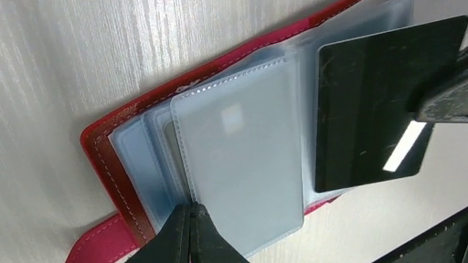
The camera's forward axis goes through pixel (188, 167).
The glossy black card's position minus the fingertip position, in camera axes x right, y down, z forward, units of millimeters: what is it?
[84, -31, 16]
